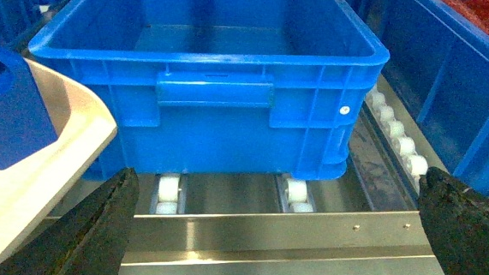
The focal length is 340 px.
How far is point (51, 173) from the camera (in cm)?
25.7
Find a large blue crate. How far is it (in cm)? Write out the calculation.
Position in the image: (222, 70)
Edge pixels: (40, 61), (384, 62)
Size in the image = sqrt((384 - 40)^2 + (62 - 61)^2) = 344 px
True size: about 29.5 cm
Distance = focal length * true size / size in the image = 340 * 29.5 / 344 = 29.2 cm
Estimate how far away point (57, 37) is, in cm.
31.4
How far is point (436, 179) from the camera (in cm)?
9.1
